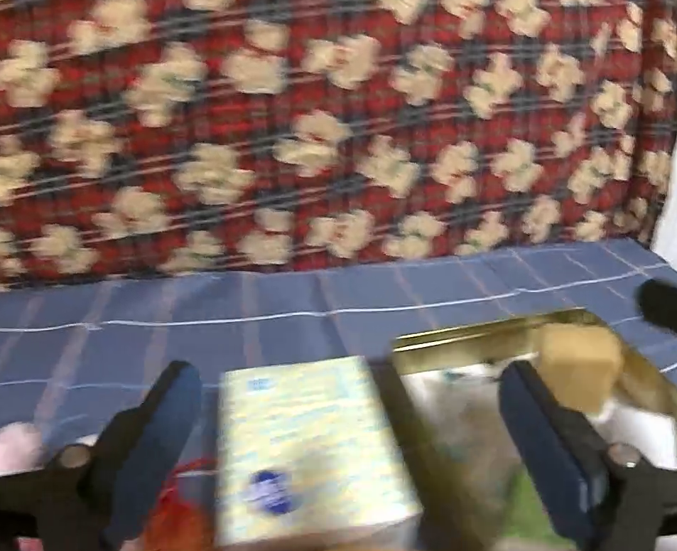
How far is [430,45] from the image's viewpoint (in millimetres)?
426

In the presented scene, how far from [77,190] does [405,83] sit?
37.7 cm

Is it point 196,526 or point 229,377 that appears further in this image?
point 229,377

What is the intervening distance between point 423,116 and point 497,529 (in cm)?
42.8

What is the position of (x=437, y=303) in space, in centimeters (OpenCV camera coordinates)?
(10.8, 3.1, 46.3)

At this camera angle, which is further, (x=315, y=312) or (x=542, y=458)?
(x=315, y=312)

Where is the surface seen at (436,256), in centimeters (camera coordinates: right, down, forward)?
(13.1, -2.5, 57.2)

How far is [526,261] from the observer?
1.808 feet

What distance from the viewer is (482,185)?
0.538m

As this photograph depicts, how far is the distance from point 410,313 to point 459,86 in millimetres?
273

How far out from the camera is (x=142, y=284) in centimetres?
46.4

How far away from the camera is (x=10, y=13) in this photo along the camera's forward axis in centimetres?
28.0

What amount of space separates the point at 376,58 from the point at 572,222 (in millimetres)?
401

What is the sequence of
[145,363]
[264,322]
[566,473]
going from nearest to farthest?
[566,473]
[145,363]
[264,322]

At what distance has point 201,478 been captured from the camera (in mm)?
257

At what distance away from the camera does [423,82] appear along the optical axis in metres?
0.450

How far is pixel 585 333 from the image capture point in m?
0.293
